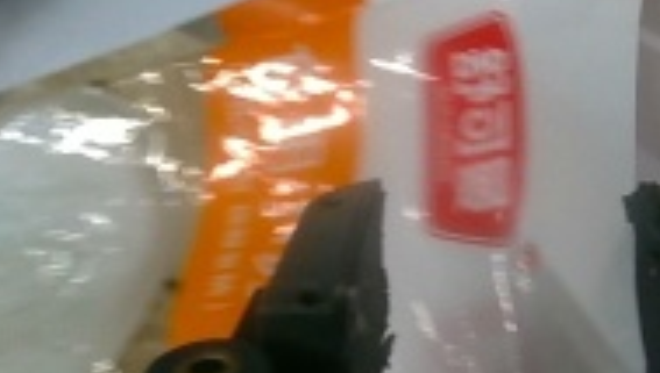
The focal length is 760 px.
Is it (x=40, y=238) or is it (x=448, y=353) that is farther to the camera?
(x=40, y=238)

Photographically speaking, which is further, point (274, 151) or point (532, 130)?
point (274, 151)

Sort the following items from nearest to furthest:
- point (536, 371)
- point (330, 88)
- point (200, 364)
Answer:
1. point (200, 364)
2. point (536, 371)
3. point (330, 88)

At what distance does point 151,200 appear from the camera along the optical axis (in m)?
0.181

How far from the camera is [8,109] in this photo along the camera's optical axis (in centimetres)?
21.5

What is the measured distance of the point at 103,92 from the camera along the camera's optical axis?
202 millimetres

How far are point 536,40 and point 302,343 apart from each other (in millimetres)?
87

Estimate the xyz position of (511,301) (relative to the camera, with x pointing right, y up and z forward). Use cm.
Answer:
(3.1, -2.0, 12.6)

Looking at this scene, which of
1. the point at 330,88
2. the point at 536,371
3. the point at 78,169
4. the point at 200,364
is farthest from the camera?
the point at 78,169

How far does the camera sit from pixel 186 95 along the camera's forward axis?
7.51 inches

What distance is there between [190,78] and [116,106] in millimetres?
20

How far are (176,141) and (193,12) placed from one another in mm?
78

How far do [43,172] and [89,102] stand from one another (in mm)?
21

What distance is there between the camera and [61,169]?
19.8cm

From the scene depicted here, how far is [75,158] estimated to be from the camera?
0.646 feet

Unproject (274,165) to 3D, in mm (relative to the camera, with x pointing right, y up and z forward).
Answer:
(-12, 5, 172)

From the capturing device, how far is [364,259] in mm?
85

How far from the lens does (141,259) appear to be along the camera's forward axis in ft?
0.574

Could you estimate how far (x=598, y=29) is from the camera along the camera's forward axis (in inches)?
5.19

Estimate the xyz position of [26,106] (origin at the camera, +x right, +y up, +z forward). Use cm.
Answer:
(-7.9, 2.1, 21.3)

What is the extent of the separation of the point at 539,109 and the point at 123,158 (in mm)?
104

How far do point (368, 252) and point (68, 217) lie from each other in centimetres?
12.1
